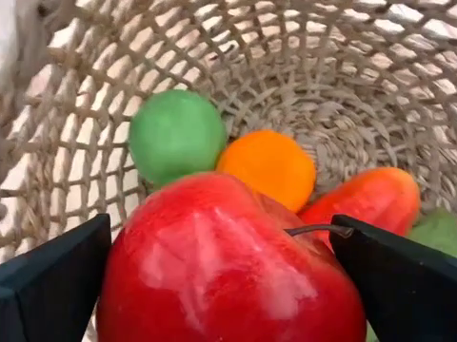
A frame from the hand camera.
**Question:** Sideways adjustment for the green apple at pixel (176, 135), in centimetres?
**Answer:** 2.6 centimeters to the left.

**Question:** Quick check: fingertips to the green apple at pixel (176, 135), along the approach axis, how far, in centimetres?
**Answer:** Around 12.9 centimeters.

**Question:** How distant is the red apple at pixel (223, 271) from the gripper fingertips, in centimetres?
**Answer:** Around 3.8 centimeters.

